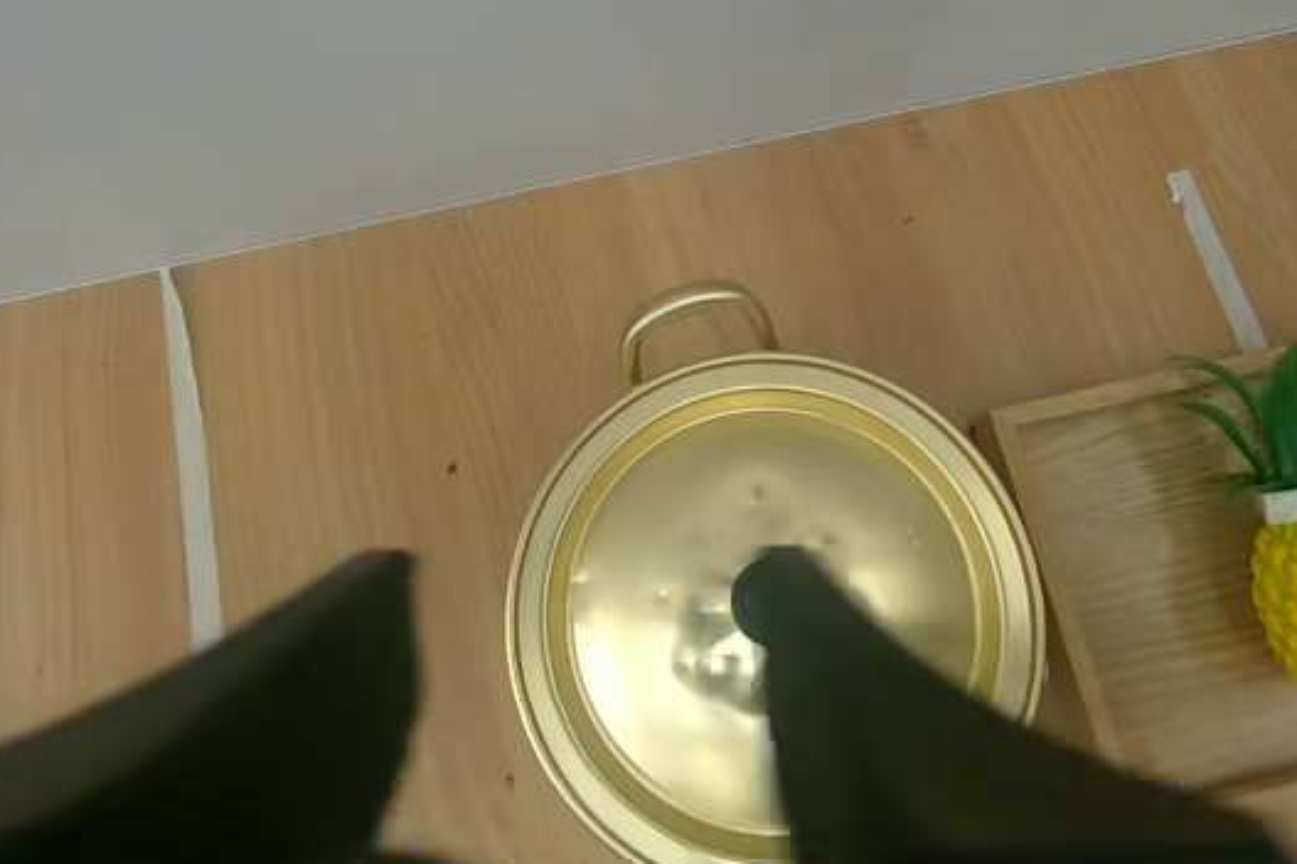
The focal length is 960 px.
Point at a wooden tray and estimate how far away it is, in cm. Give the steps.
Position in the image: (1145, 555)
Edge pixels: (1164, 375), (1267, 796)
Size in pixels = √((1267 - 1164)² + (796 - 375)²) = 433 px
Physical size ≈ 15.7 cm
Distance = focal length · physical size / size in pixels = 960 · 15.7 / 433 = 34.8 cm
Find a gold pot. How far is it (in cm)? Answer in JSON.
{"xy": [734, 456], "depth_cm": 32.3}
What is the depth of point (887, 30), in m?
0.381
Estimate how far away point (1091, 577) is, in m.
0.374
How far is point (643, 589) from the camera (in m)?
0.309
